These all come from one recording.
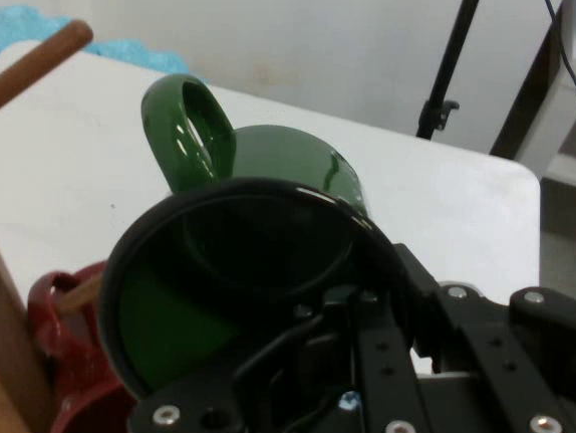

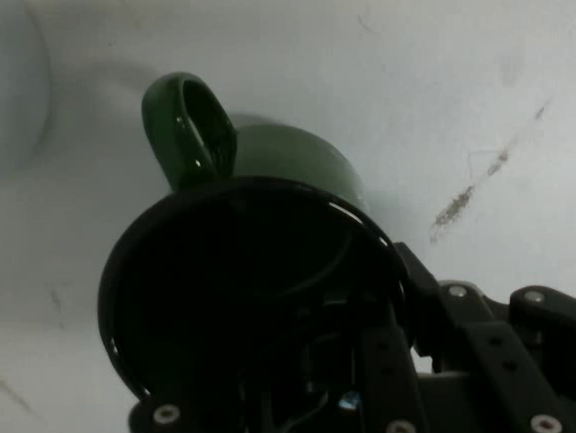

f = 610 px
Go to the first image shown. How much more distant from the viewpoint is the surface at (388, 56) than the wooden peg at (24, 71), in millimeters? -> The surface at (388, 56) sits deeper in the scene than the wooden peg at (24, 71), by 837 mm.
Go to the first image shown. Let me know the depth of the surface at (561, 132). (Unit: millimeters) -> Measured from the camera, the surface at (561, 132) is 1044 mm away.
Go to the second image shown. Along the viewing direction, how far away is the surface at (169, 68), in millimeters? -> Relative to the camera, the surface at (169, 68) sits at a depth of 247 mm.
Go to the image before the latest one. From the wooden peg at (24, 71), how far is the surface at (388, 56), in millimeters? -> The wooden peg at (24, 71) and the surface at (388, 56) sit about 904 mm from each other.
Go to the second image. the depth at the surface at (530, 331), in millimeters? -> Seen from the camera, the surface at (530, 331) lies at a depth of 149 mm.
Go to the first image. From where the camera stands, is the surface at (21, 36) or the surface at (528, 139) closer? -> Depth-wise, of the surface at (21, 36) and the surface at (528, 139), the nearer is the surface at (21, 36).
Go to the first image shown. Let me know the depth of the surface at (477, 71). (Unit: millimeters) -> The surface at (477, 71) has a depth from the camera of 1014 mm.
